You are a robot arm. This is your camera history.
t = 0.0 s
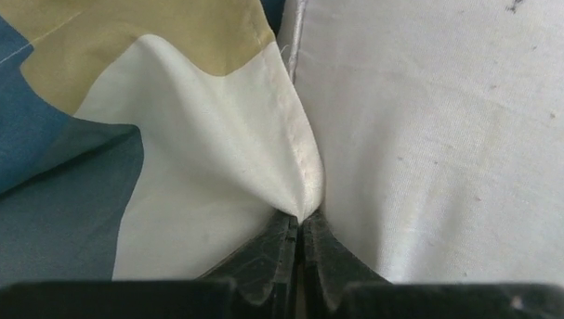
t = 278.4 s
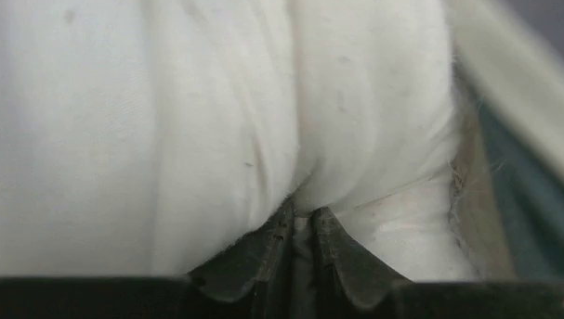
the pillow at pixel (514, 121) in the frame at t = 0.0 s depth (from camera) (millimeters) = 148
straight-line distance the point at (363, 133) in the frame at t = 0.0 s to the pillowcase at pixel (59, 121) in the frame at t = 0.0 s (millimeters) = 116
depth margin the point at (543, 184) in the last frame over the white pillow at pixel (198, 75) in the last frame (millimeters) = 24
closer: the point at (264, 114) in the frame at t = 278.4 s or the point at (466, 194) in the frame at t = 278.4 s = point at (264, 114) in the frame at t = 278.4 s
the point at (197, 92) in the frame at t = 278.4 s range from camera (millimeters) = 110
